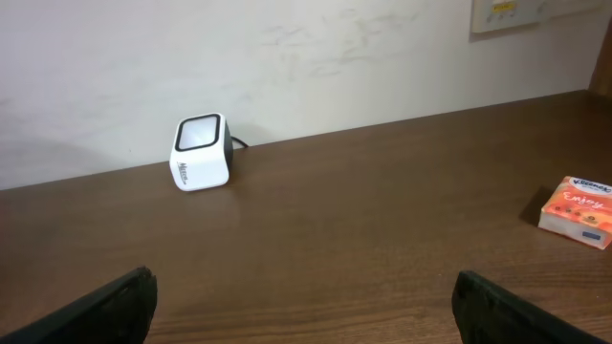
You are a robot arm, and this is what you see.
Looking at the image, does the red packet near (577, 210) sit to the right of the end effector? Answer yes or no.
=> yes
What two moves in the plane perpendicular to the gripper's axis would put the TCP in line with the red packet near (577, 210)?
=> It's 262 mm right and 86 mm down.
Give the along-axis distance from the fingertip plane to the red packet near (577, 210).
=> 183 mm ahead.
